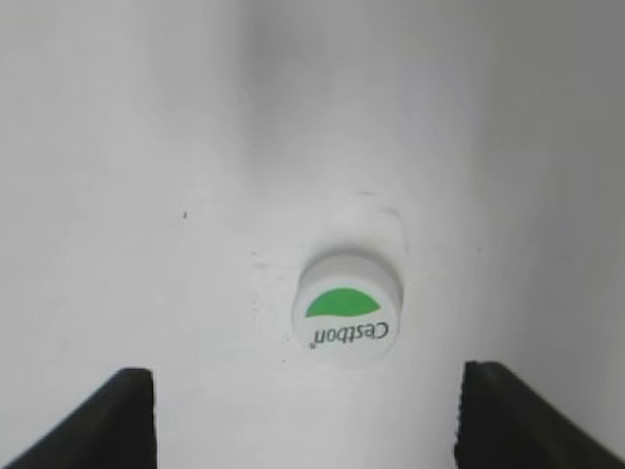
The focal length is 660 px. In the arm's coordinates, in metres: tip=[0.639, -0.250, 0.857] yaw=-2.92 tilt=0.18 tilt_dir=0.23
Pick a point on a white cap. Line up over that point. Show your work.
White cap: at (349, 294)
Where the gripper would land: (347, 269)
Error right in the image ~ 0.001 m
Error up in the image ~ -0.006 m
Image right, in the arm's axes = (cos(yaw), sin(yaw)) = (cos(-2.92), sin(-2.92)) = (-0.976, -0.220)
Image up, in the arm's axes = (-sin(yaw), cos(yaw)) = (0.220, -0.976)
Move = error right * image right + error up * image up = 0.001 * (-0.976, -0.220) + (-0.006) * (0.220, -0.976) = (-0.002, 0.006) m
New position = tip + move = (0.639, -0.250) + (-0.002, 0.006) = (0.637, -0.244) m
Distance to move = sqrt((-0.002)**2 + 0.006**2) = 0.006 m
Lined up already (within 0.02 m)? 0.006 < 0.02, so yes
